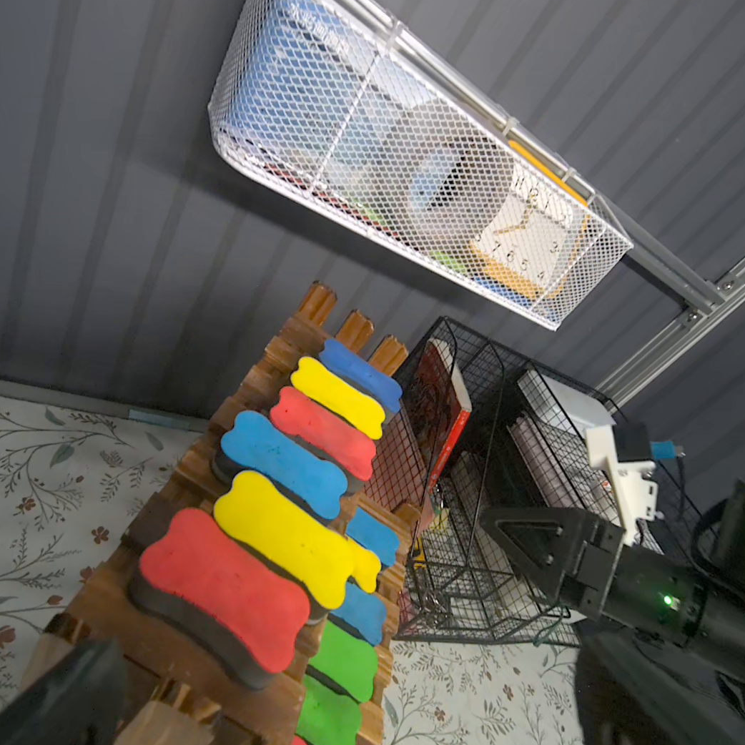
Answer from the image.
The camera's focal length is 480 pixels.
The blue eraser @ (x=387, y=391) right of the gripper?
yes
From the wrist camera, does the top red eraser @ (x=302, y=417) show up left or right of the gripper? Use a full sentence.
The top red eraser @ (x=302, y=417) lies to the gripper's left.
Is the top red eraser @ (x=302, y=417) still farther away than 30 cm along the line the tool tip is pointing?
no
